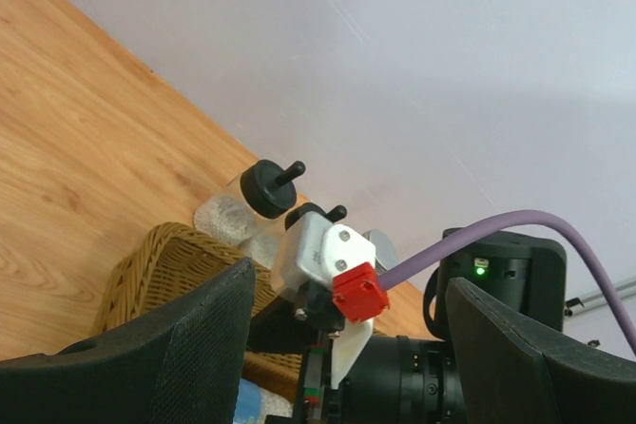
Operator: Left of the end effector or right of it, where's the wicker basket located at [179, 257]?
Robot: left
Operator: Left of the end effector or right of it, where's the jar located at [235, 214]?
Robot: left
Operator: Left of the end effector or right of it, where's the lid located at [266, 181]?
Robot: left
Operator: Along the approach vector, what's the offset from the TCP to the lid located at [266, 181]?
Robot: 23.7 centimetres
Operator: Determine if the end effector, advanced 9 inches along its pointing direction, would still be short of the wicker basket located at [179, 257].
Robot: no
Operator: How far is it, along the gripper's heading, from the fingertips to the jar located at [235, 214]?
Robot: 21.8 centimetres
